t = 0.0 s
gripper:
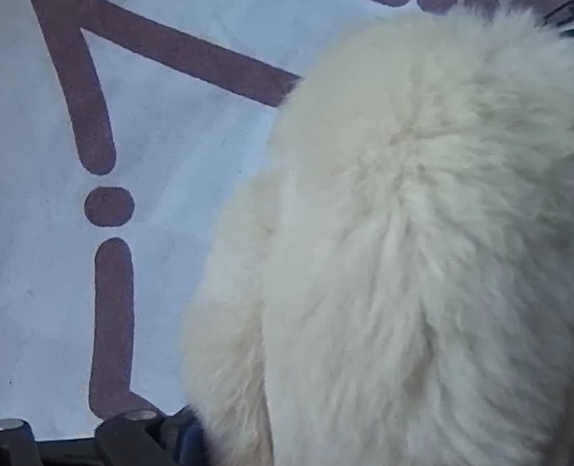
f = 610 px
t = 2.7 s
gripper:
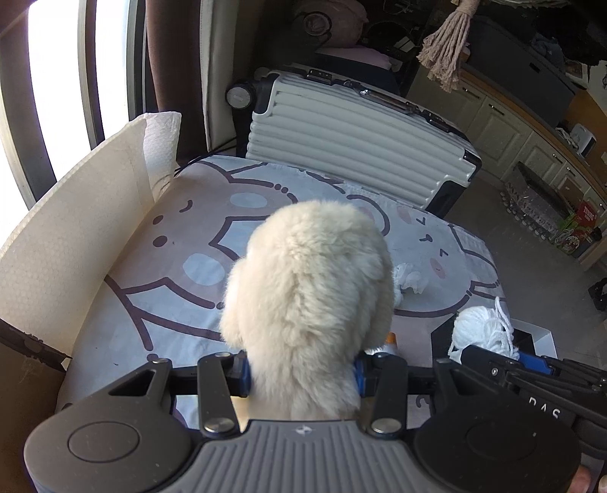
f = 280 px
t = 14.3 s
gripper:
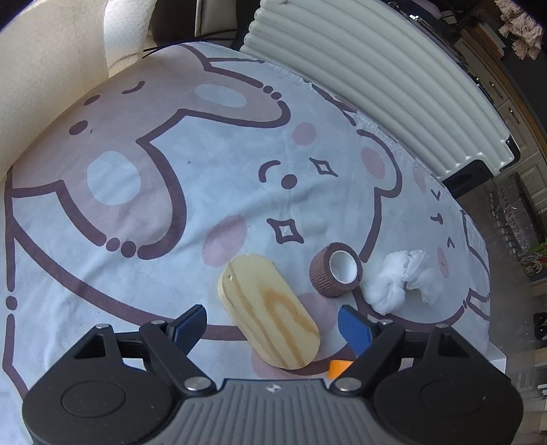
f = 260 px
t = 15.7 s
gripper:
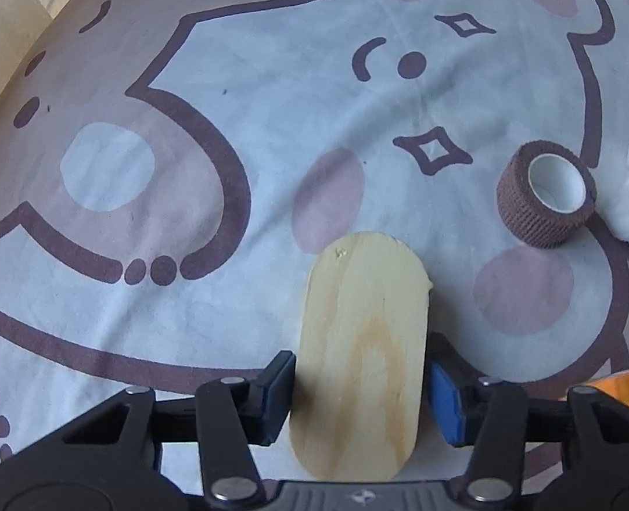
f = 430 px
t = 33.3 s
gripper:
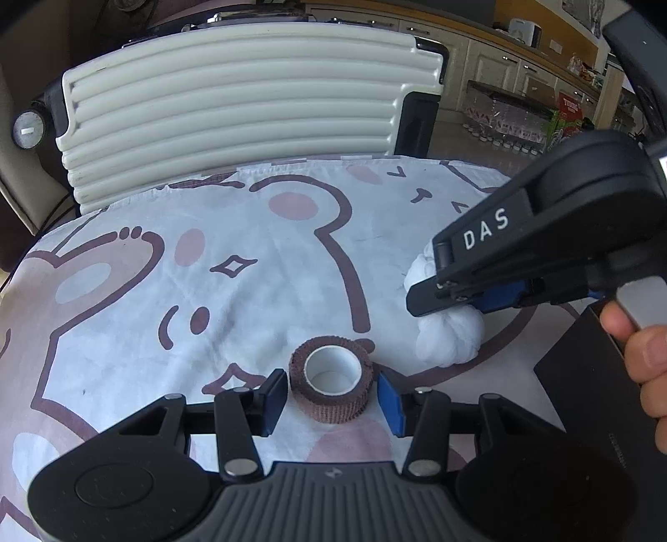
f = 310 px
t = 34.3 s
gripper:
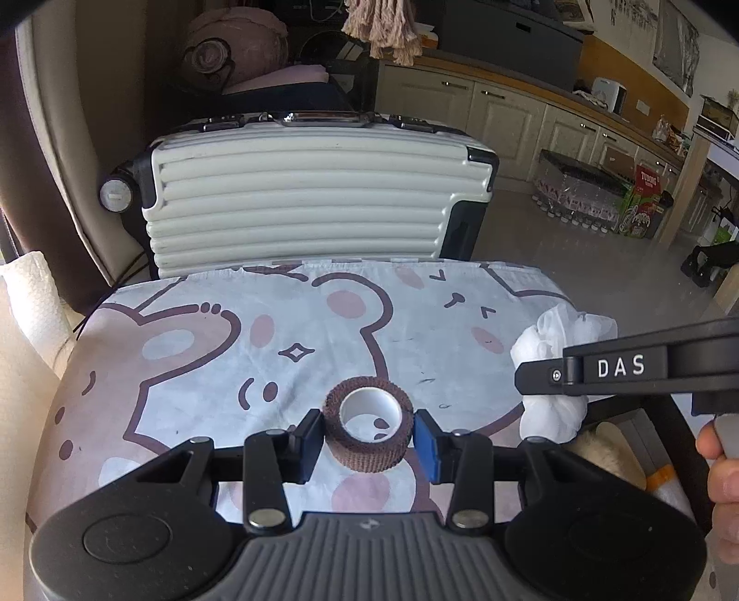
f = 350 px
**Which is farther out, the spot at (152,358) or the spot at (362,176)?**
spot at (362,176)

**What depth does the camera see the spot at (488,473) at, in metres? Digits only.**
0.077

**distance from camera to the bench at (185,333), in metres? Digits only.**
0.363

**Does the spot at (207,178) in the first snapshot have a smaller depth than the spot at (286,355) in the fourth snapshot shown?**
nope

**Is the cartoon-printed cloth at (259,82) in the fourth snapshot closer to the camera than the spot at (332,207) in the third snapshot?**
yep

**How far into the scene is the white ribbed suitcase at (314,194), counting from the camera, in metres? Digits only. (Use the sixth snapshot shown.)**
0.402

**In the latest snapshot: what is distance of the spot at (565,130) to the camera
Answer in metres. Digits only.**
1.143

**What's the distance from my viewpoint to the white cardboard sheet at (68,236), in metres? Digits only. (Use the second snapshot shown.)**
0.265

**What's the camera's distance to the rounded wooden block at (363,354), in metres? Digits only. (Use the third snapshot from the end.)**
0.141

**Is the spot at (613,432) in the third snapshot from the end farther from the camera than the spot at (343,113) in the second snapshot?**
nope

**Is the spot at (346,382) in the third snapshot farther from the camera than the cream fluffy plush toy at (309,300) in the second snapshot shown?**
nope

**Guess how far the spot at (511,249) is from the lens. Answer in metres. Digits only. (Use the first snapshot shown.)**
0.103

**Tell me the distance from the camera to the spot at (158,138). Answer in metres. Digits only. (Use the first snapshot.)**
0.175

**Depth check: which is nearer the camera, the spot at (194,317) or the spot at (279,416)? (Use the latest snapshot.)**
spot at (279,416)

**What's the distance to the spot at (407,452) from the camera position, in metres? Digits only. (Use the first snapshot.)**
0.101

